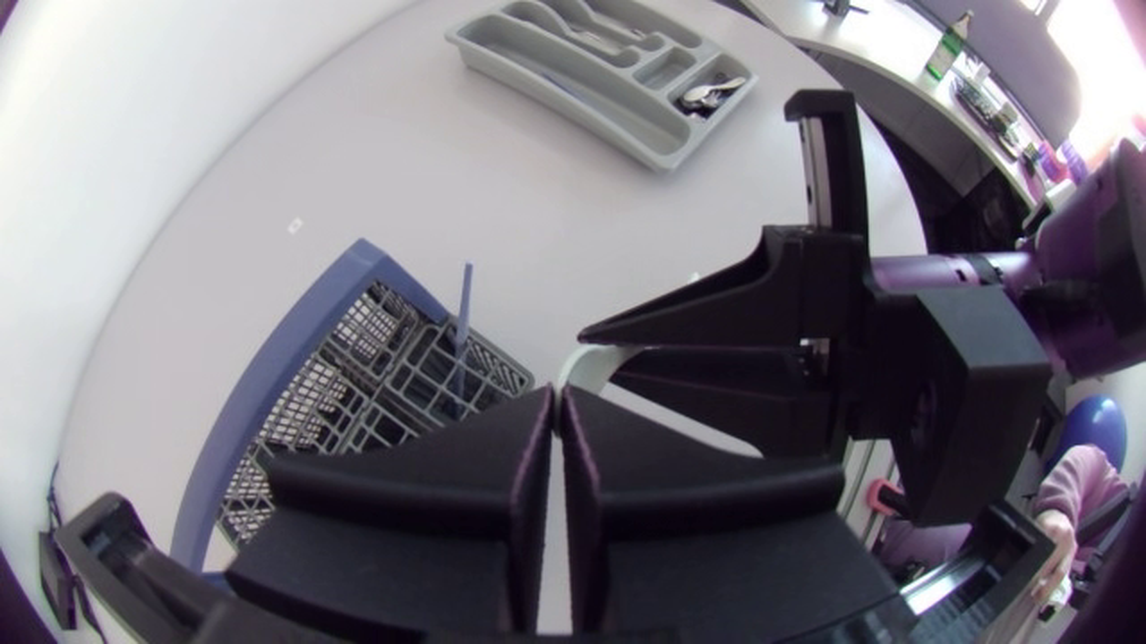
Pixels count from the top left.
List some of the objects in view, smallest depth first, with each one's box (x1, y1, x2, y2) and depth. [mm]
blue gray dishwasher basket: [170, 240, 534, 571], 227 mm
gray cutlery tray: [446, 0, 757, 172], 439 mm
metal spoon: [680, 77, 747, 106], 466 mm

